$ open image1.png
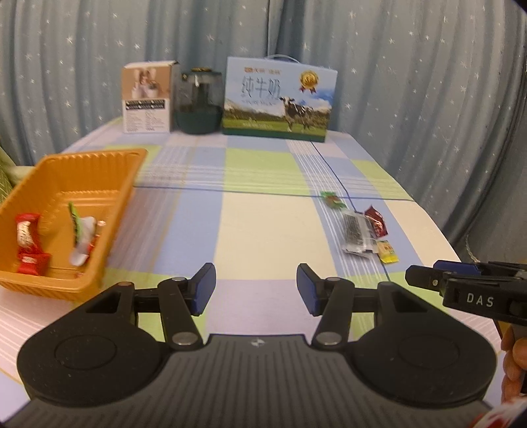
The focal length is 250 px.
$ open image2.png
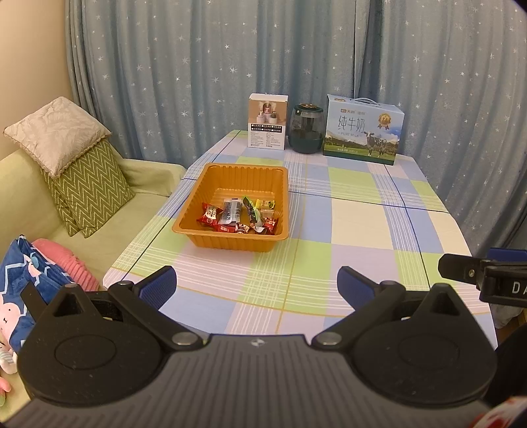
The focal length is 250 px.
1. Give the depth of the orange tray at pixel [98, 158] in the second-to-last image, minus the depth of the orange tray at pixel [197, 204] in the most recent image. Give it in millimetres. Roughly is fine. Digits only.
-197
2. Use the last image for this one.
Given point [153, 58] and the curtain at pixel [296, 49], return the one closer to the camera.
curtain at pixel [296, 49]
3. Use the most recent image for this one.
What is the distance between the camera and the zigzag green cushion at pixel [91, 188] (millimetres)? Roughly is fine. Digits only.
948
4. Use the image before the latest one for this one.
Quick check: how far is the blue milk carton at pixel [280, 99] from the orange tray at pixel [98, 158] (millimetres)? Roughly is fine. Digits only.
426
